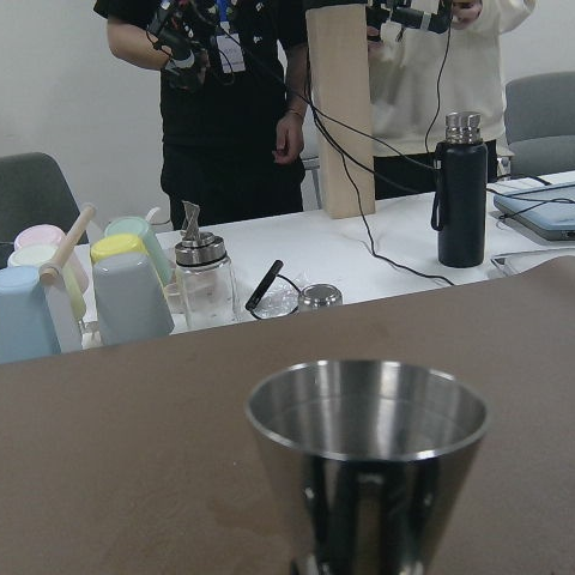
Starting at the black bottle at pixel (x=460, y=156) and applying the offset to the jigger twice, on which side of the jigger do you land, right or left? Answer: left
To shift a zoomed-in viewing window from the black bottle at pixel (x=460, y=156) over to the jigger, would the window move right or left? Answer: left
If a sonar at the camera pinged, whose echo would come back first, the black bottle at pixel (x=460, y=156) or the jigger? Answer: the jigger
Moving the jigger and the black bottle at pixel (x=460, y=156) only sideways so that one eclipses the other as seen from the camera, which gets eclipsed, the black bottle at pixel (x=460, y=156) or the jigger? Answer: the black bottle
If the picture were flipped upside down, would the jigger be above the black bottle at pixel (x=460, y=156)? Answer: yes
